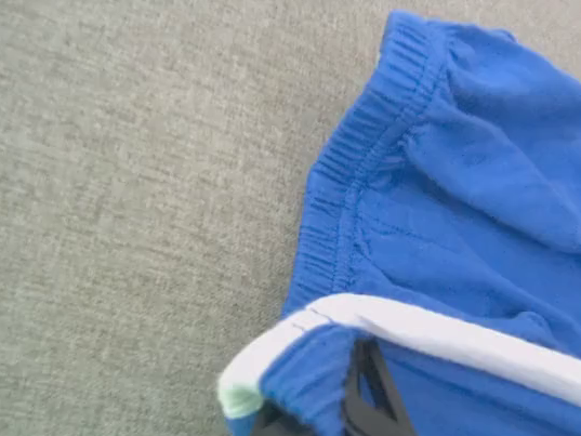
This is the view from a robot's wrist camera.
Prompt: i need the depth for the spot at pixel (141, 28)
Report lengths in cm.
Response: Somewhere near 17.1 cm.

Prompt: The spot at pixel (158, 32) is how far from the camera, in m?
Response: Around 0.172 m.

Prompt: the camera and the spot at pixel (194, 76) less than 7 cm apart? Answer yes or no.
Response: No.

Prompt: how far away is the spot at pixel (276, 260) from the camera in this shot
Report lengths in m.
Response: Approximately 0.156 m.

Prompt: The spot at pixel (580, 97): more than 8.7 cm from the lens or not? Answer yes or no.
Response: Yes.

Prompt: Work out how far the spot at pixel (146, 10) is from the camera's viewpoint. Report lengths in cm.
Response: It's 17.5 cm away.

